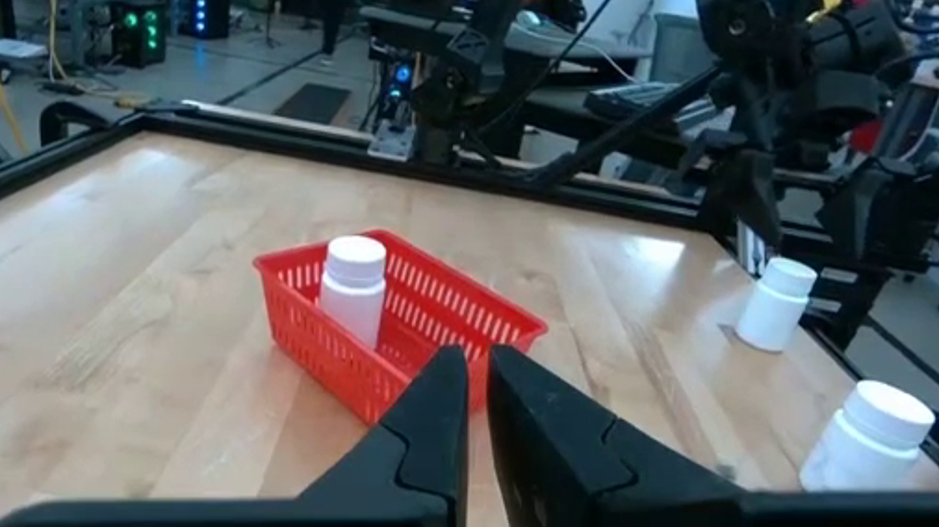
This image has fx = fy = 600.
[request] If this photo were mirrored by mistake, on which side of the bottle at 351,281 would the cap at 887,412 appear, left or right?
1: right
2: left
[reply] 2
[request] After rotating the frame by 180°, which direction from the bottle at 351,281, left or right, would you look to find the cap at 887,412?
1: right
2: left
[reply] 2
[request] If the screen darkens row by row starting at the bottom, which of the bottle at 351,281 or the cap at 887,412 goes dark first?
1: the cap
2: the bottle
[reply] 1
